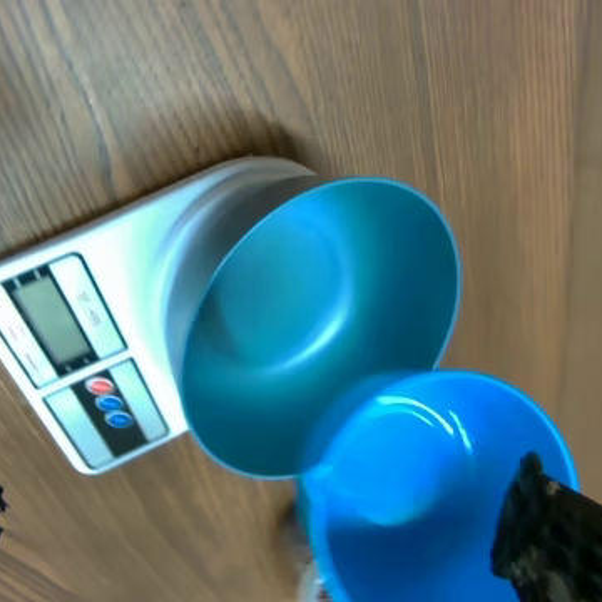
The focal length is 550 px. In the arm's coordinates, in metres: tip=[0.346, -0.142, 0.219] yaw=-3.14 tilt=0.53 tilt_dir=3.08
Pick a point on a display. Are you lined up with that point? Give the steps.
Display: pixel (39, 298)
Spot straight below the gripper: (24, 182)
Offset right in the image ≈ -0.006 m, ignoring height (the point only appears right of the landing spot because of the viewpoint)
Offset up in the image ≈ -0.055 m
Image right, in the arm's axes = (cos(yaw), sin(yaw)) = (cos(-3.14), sin(-3.14)) = (-1.000, -0.002)
Image up, in the arm's axes = (-sin(yaw), cos(yaw)) = (0.002, -1.000)
Move = offset right × image right + offset up × image up = -0.006 × (-1.000, -0.002) + (-0.055) × (0.002, -1.000) = (0.006, 0.055) m
New position = tip + move = (0.346, -0.142) + (0.006, 0.055) = (0.352, -0.087) m
Distance to move = √(0.006² + 0.055²) = 0.055 m
Lined up (within 0.02 m)? 0.055 ≥ 0.02, so no
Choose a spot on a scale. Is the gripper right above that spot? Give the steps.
Scale: pixel (82, 306)
Spot straight below the gripper: (24, 182)
Offset right in the image ≈ 0.015 m
Offset up in the image ≈ -0.064 m
Image right, in the arm's axes = (cos(yaw), sin(yaw)) = (cos(-3.14), sin(-3.14)) = (-1.000, -0.002)
Image up, in the arm's axes = (-sin(yaw), cos(yaw)) = (0.002, -1.000)
Move = offset right × image right + offset up × image up = 0.015 × (-1.000, -0.002) + (-0.064) × (0.002, -1.000) = (-0.015, 0.064) m
New position = tip + move = (0.346, -0.142) + (-0.015, 0.064) = (0.331, -0.078) m
Distance to move = √((-0.015)² + 0.064²) = 0.066 m
Lined up (within 0.02 m)? 0.066 ≥ 0.02, so no
